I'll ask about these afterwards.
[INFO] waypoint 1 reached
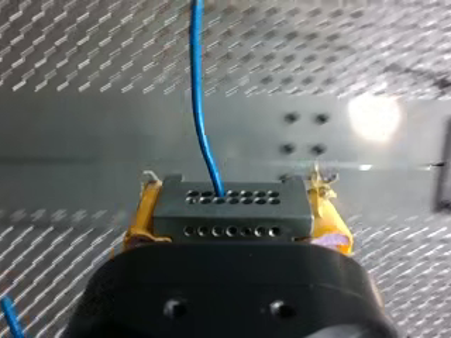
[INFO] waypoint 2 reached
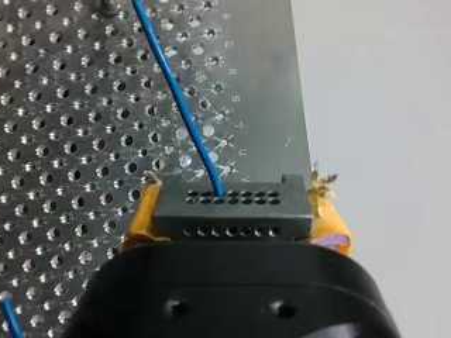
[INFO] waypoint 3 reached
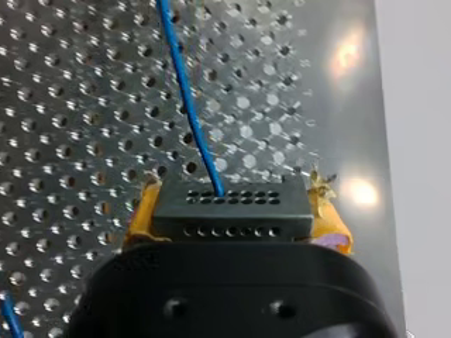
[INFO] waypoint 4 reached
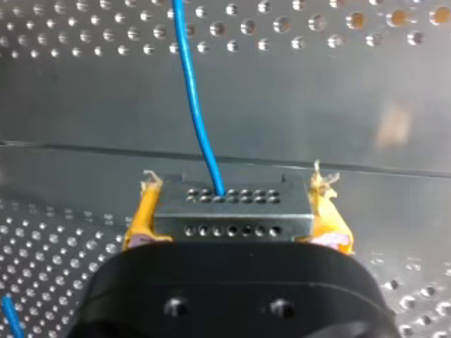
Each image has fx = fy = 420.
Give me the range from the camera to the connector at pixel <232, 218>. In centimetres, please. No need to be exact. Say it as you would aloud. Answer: eleven centimetres
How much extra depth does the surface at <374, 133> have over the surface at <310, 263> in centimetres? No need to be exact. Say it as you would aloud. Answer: fifteen centimetres
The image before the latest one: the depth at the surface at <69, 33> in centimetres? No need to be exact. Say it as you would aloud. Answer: twenty-eight centimetres
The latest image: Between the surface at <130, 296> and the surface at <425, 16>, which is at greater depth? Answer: the surface at <425, 16>
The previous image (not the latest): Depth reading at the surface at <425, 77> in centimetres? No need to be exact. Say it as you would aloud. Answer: twenty-nine centimetres
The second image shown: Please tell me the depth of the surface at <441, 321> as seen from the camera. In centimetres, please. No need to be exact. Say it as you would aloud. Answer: thirty-two centimetres
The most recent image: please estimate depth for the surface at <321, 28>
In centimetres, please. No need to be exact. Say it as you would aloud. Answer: twenty-three centimetres
